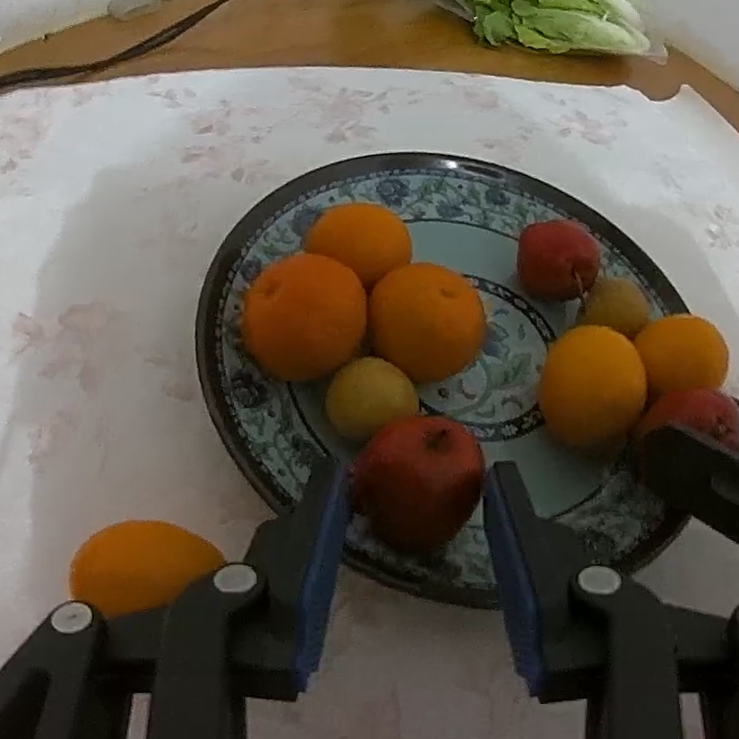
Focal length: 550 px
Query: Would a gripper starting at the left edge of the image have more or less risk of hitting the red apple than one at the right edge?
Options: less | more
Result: less
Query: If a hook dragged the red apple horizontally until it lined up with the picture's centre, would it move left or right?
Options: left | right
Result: left
